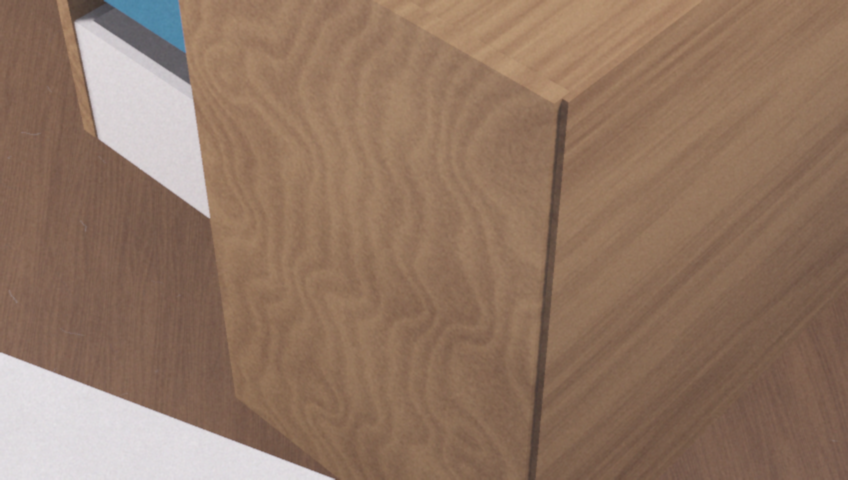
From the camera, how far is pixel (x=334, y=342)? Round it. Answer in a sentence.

The estimated depth of pixel (x=334, y=342) from the camera is 0.89 m.

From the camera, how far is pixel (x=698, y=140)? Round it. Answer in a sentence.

The estimated depth of pixel (x=698, y=140) from the camera is 0.76 m.

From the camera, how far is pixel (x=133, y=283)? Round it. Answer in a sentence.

The estimated depth of pixel (x=133, y=283) from the camera is 1.11 m.

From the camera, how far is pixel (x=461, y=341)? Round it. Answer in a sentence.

The estimated depth of pixel (x=461, y=341) from the camera is 0.79 m.

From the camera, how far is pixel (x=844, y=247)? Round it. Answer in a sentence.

The estimated depth of pixel (x=844, y=247) from the camera is 1.05 m.

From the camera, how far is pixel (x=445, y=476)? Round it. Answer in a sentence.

The estimated depth of pixel (x=445, y=476) from the camera is 0.88 m.

